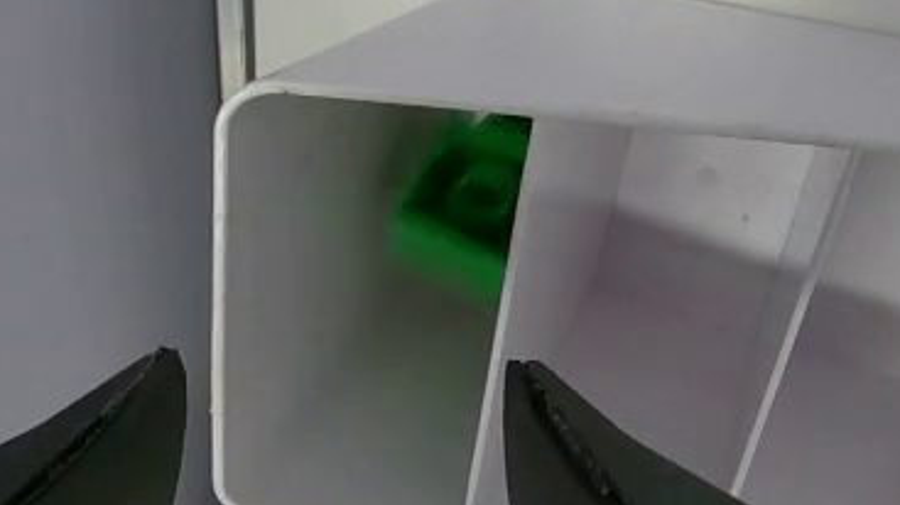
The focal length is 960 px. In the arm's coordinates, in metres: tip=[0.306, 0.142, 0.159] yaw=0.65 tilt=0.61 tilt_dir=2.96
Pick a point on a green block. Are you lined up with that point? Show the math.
Green block: at (462, 199)
Where the gripper would land, going straight down: (588, 115)
Error right in the image ~ -0.025 m
Error up in the image ~ -0.019 m
Image right, in the arm's axes = (cos(yaw), sin(yaw)) = (cos(0.65), sin(0.65)) = (0.796, 0.605)
Image up, in the arm's axes = (-sin(yaw), cos(yaw)) = (-0.605, 0.796)
Move = error right * image right + error up * image up = -0.025 * (0.796, 0.605) + (-0.019) * (-0.605, 0.796) = (-0.008, -0.030) m
Goal = tip + move = (0.306, 0.142) + (-0.008, -0.030) = (0.298, 0.112) m
Length of the move = sqrt((-0.008)**2 + (-0.030)**2) = 0.031 m
Lined up (within 0.02 m)? 0.031 >= 0.02, so no
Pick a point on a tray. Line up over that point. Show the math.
Tray: at (751, 82)
Where the gripper would land, going straight down: (588, 115)
Error right in the image ~ 0.047 m
Error up in the image ~ 0.032 m
Image right, in the arm's axes = (cos(yaw), sin(yaw)) = (cos(0.65), sin(0.65)) = (0.796, 0.605)
Image up, in the arm's axes = (-sin(yaw), cos(yaw)) = (-0.605, 0.796)
Move = error right * image right + error up * image up = 0.047 * (0.796, 0.605) + 0.032 * (-0.605, 0.796) = (0.018, 0.054) m
Goal = tip + move = (0.306, 0.142) + (0.018, 0.054) = (0.324, 0.196) m
Length of the move = sqrt(0.018**2 + 0.054**2) = 0.057 m
Lined up before moving (within 0.02 m)? 0.057 >= 0.02, so no
